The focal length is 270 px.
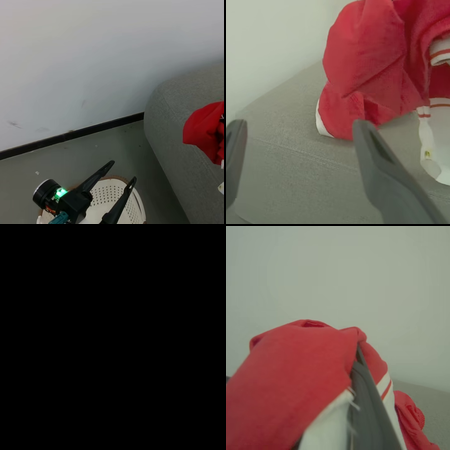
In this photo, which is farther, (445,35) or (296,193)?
(296,193)

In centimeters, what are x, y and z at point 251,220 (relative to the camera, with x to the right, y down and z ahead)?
(-18.2, 22.9, 56.2)

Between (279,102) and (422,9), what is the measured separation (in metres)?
0.420

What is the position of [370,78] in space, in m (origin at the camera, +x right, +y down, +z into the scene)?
(0.028, -0.030, 0.244)

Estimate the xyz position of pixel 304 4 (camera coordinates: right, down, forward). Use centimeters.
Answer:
(-11.6, -37.6, 90.4)

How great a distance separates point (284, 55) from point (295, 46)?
64 mm

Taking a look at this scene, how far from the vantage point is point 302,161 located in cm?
45.8

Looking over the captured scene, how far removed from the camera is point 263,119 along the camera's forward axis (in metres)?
0.532

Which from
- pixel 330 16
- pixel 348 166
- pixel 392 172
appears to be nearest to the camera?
pixel 392 172

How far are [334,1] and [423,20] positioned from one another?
96.1 cm

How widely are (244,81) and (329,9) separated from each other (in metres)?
0.524

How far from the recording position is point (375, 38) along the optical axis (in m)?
0.224

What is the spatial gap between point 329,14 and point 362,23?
2.985 feet

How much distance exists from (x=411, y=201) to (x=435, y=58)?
0.551ft

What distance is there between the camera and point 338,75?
25.1cm

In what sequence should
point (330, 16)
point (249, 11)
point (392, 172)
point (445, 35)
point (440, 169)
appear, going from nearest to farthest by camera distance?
point (392, 172) < point (445, 35) < point (440, 169) < point (249, 11) < point (330, 16)

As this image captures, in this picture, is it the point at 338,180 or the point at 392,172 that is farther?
the point at 338,180

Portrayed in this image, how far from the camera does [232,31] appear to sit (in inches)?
25.62

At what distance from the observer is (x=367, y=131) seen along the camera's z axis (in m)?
0.100

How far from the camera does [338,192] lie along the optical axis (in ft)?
1.416

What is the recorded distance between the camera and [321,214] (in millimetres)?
452

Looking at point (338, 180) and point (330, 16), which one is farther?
point (330, 16)

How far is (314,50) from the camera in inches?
40.81
